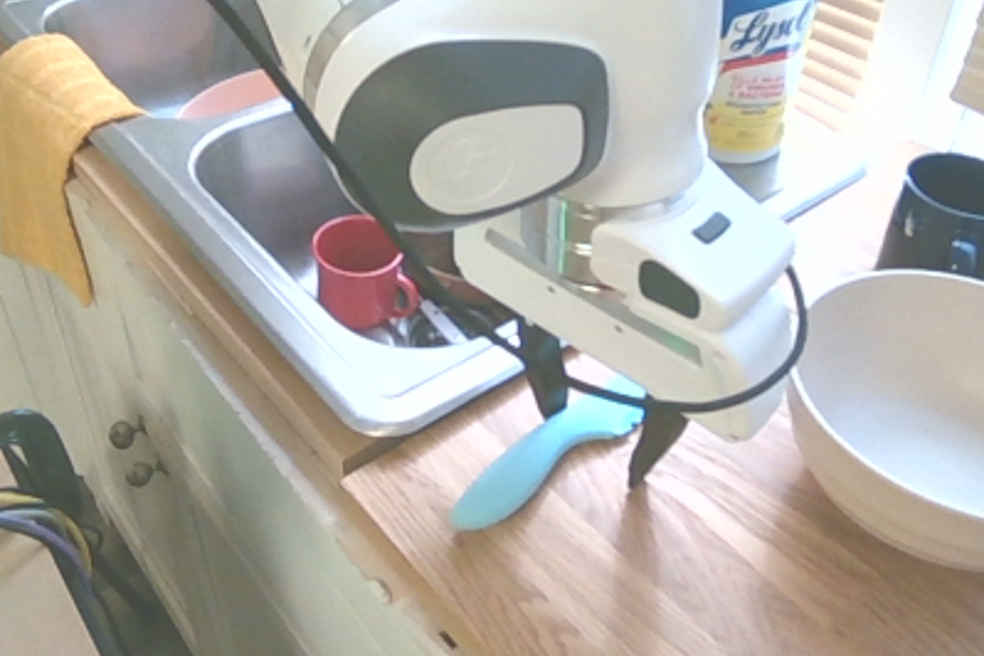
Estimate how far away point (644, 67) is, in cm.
38.5
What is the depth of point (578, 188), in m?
0.427
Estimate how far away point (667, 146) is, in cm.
41.7
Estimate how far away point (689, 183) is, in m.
0.435
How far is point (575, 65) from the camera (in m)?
0.364
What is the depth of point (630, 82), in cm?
38.7
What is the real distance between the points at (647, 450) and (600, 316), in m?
0.091
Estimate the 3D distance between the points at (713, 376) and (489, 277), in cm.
15.0
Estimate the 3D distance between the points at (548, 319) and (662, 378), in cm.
7.5
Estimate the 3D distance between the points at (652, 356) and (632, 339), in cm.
1.3
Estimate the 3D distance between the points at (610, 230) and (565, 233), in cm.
2.3
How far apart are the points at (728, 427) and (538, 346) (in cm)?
13.5
